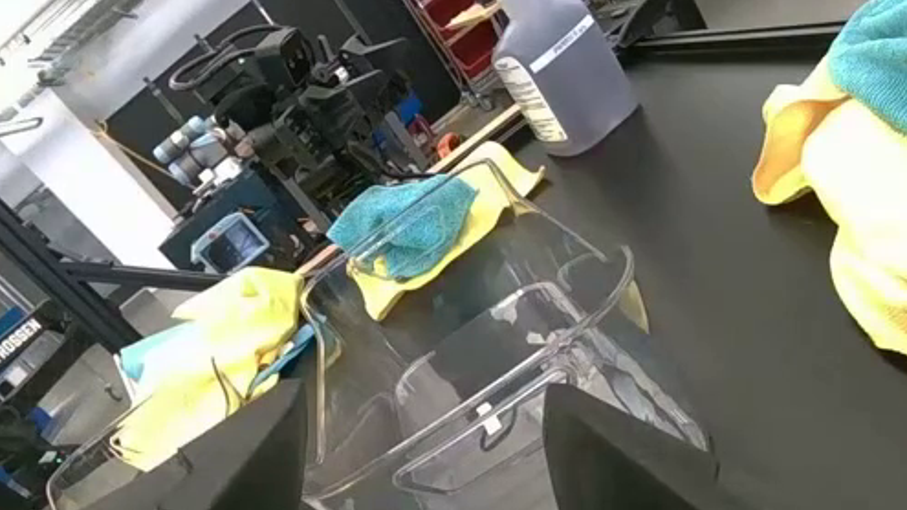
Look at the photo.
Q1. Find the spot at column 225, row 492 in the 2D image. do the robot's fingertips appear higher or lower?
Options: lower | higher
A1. higher

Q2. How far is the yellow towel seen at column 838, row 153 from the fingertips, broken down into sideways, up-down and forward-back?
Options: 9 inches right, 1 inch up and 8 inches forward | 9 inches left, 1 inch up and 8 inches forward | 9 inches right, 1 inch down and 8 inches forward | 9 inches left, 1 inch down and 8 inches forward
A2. 9 inches right, 1 inch up and 8 inches forward

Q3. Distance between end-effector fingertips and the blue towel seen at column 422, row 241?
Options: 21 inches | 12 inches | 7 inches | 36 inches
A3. 12 inches

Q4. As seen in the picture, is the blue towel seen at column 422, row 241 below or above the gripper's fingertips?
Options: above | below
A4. above

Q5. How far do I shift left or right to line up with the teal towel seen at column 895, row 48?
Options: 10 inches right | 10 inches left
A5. 10 inches right

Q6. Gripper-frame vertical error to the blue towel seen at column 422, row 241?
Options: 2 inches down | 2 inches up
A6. 2 inches down

